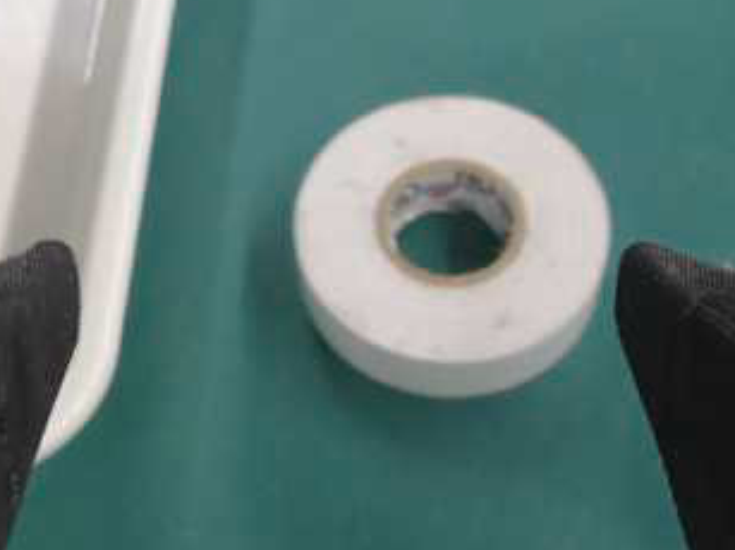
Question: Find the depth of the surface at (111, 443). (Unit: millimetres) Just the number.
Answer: 362

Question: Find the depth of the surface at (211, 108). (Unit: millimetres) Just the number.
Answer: 411

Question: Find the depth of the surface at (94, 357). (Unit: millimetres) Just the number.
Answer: 327

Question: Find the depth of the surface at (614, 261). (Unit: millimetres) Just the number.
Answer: 388

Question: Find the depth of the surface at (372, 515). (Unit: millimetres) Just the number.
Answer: 354

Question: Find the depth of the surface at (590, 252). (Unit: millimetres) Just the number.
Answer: 367

